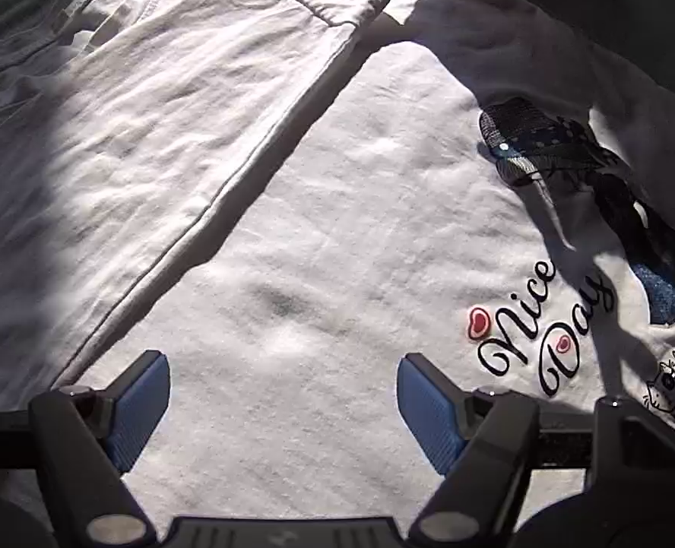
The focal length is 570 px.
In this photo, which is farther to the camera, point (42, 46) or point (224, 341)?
point (42, 46)

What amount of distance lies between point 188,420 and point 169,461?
0.058 ft

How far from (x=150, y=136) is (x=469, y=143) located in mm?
157

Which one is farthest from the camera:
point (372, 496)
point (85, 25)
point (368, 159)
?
point (85, 25)

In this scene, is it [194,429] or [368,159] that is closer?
[194,429]

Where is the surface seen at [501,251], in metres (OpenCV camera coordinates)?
(0.075, -0.009, 0.252)

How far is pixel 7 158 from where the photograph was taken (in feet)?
0.814

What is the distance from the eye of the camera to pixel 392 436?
0.213 metres

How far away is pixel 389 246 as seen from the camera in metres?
0.245

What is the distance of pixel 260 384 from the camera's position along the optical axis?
216mm

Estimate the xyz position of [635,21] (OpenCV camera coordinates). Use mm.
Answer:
(230, -183, 355)

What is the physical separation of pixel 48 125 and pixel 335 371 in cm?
19.0

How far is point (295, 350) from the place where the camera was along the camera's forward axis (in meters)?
0.223

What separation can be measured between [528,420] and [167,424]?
0.154 meters

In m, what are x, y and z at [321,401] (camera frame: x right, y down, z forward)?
(-0.006, 0.049, 0.215)

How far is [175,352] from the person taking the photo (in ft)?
0.715

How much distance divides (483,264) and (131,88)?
0.645 feet

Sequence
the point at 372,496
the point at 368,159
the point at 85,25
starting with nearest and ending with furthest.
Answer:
1. the point at 372,496
2. the point at 368,159
3. the point at 85,25

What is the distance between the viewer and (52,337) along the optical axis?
21.3 centimetres

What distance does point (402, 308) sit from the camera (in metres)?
0.234

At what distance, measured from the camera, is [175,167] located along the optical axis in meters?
0.250

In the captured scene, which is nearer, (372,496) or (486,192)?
(372,496)

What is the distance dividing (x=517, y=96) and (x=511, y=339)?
0.142 meters
